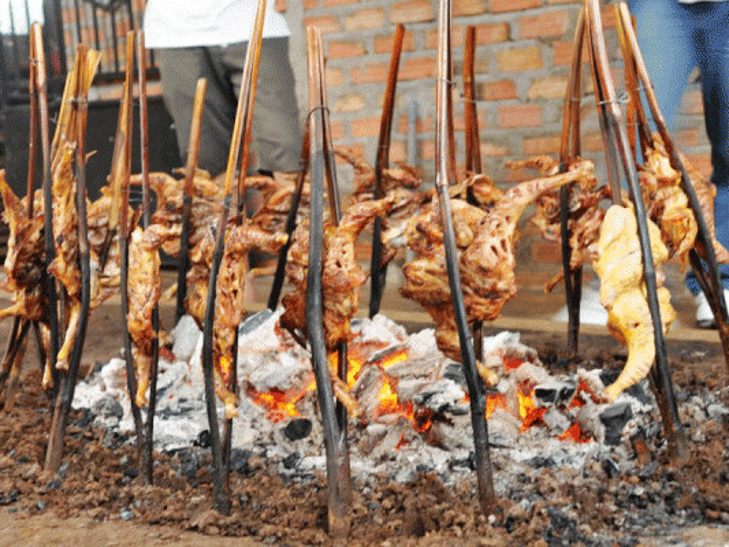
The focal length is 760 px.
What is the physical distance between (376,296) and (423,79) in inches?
99.1

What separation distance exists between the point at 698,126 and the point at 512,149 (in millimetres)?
1041

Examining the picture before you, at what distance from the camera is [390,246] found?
8.23ft

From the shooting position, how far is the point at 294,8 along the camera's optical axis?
495 cm

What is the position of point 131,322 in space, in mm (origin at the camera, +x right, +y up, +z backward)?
(-598, -125, -1944)

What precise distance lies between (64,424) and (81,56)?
1.02 meters

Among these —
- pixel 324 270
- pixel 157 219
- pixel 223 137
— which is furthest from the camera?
pixel 223 137

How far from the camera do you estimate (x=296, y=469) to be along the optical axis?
203cm

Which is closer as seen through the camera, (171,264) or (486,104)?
(486,104)

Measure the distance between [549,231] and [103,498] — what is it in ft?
5.39

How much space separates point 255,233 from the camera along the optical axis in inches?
69.2

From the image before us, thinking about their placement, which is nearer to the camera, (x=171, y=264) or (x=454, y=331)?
(x=454, y=331)

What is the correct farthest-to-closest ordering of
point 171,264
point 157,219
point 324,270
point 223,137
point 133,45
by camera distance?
point 171,264, point 223,137, point 157,219, point 133,45, point 324,270

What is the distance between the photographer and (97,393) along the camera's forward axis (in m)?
2.66

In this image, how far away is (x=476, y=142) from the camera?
8.49 feet

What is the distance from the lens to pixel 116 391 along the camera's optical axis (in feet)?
8.62

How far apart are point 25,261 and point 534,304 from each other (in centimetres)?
286

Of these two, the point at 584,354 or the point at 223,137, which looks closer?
the point at 584,354

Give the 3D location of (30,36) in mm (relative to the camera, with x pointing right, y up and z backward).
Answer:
(-936, 666, -2115)

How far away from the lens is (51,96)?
6.34 meters

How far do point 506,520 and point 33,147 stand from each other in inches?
65.9

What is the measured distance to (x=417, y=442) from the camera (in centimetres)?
214

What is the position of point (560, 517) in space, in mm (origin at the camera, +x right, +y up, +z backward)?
(435, -544, -1696)
